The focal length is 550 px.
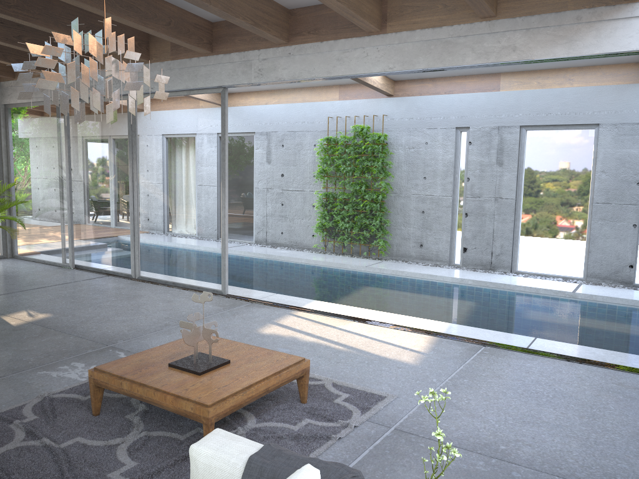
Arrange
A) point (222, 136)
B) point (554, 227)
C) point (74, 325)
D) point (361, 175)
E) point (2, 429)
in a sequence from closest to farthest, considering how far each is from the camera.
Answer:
point (2, 429) → point (74, 325) → point (222, 136) → point (554, 227) → point (361, 175)

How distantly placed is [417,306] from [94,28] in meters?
5.39

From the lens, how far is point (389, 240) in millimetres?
10643

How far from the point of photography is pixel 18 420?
3653 mm

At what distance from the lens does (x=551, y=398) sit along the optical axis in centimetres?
424

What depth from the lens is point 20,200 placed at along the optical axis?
9802mm

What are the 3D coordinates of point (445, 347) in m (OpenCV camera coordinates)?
(1.23, 1.06, 5.43)

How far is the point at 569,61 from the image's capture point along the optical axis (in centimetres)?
842

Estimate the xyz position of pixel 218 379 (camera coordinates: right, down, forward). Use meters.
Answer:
(-0.65, 0.90, 3.57)

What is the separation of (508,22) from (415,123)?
509 centimetres

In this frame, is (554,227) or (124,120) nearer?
(124,120)

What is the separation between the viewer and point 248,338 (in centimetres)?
560

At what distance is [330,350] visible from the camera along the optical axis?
5264 mm

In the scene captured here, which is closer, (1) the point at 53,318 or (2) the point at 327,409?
(2) the point at 327,409

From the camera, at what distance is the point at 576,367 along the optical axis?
195 inches

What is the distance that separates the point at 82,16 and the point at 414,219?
634 cm

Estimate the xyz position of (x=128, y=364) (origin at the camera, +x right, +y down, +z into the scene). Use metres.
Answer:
(-1.31, 0.86, 3.81)

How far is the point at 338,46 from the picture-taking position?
600 cm

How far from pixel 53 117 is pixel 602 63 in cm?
871

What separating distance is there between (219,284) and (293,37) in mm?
3330

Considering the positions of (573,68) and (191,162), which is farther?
(573,68)

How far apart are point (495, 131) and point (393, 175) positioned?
6.42ft

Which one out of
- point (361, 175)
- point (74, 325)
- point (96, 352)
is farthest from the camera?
point (361, 175)
